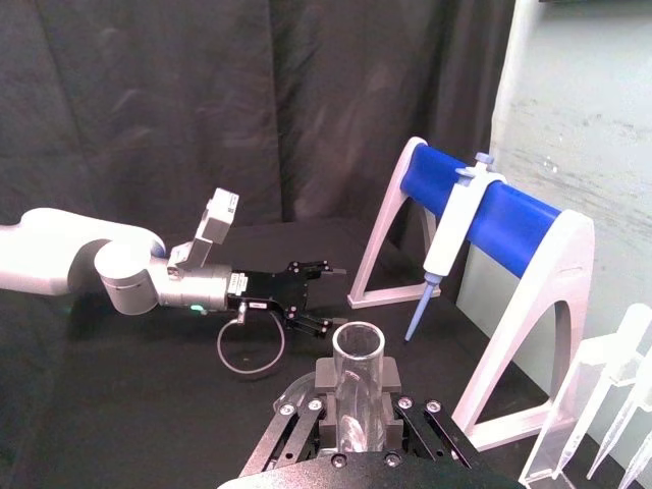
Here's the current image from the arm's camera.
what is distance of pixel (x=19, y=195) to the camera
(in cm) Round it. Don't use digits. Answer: Seventy-eight centimetres
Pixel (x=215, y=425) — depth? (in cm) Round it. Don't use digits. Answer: Forty-six centimetres
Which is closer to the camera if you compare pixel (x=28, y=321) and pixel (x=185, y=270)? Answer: Pixel (x=185, y=270)
